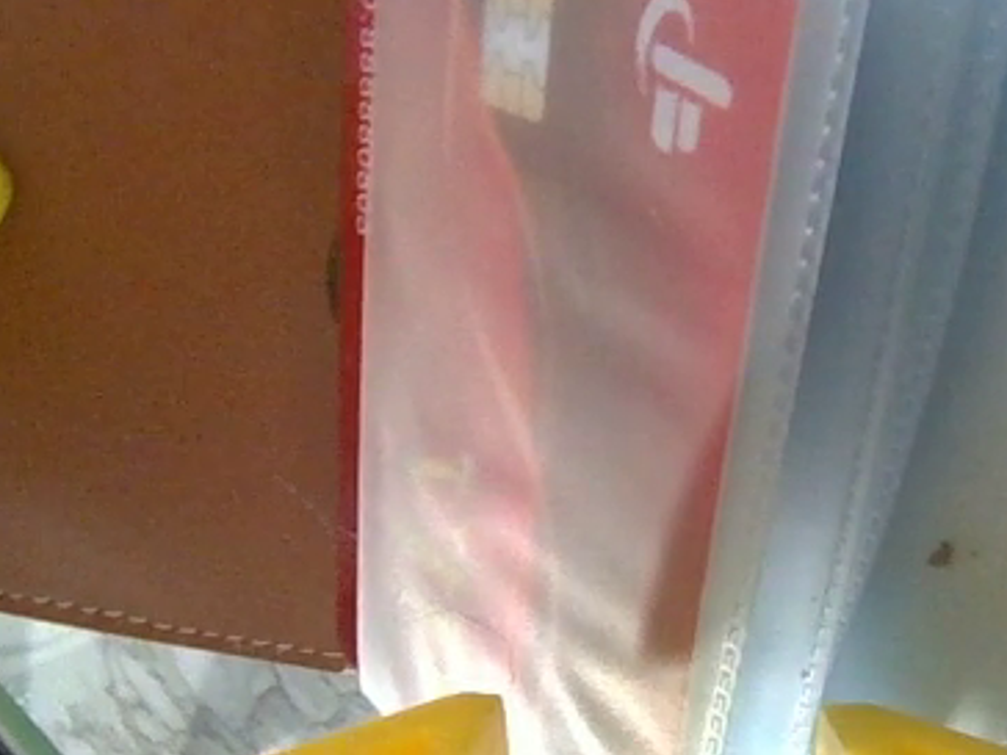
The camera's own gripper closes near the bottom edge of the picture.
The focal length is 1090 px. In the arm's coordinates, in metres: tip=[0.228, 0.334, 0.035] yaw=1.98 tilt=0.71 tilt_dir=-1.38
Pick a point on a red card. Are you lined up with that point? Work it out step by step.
Red card: at (560, 214)
Where the gripper would land if lowered straight down: (677, 741)
Offset right in the picture: about -0.011 m
Offset up in the picture: about 0.046 m
Picture right, in the arm's axes = (cos(yaw), sin(yaw)) = (cos(1.98), sin(1.98)) = (-0.398, 0.917)
Picture up, in the arm's axes = (-sin(yaw), cos(yaw)) = (-0.917, -0.398)
Move = offset right * picture right + offset up * picture up = -0.011 * (-0.398, 0.917) + 0.046 * (-0.917, -0.398) = (-0.038, -0.028) m
Target = tip + move = (0.228, 0.334) + (-0.038, -0.028) = (0.190, 0.306) m
Length of the move = sqrt((-0.038)^2 + (-0.028)^2) = 0.047 m
Lined up (within 0.02 m)? 0.047 >= 0.02, so no
